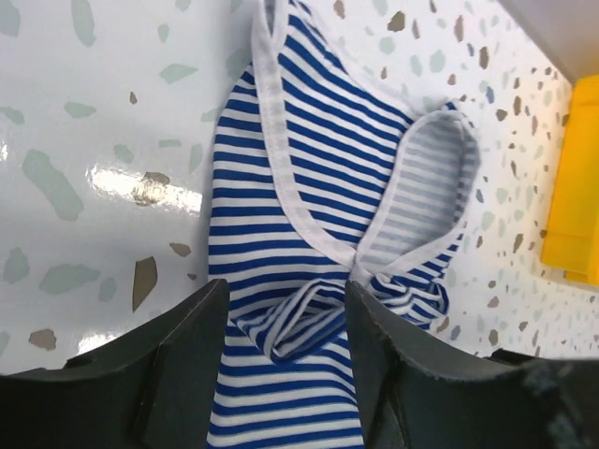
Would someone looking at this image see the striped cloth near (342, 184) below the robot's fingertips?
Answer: No.
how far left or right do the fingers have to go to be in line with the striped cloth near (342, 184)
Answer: Right 3.3 cm.
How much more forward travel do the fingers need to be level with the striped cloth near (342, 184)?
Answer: 9.8 cm.
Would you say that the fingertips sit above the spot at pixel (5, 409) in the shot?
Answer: Yes.
